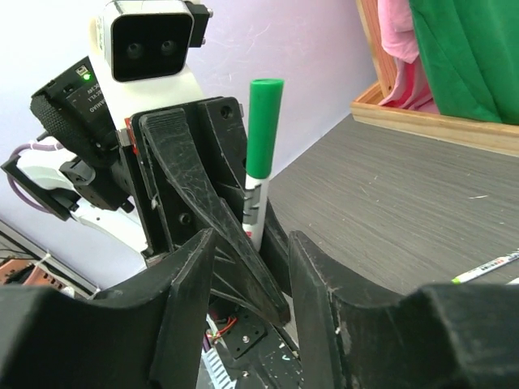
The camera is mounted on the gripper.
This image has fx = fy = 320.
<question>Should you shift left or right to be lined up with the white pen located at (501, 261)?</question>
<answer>right</answer>
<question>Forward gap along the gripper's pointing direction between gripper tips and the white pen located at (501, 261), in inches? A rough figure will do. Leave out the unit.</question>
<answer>5</answer>
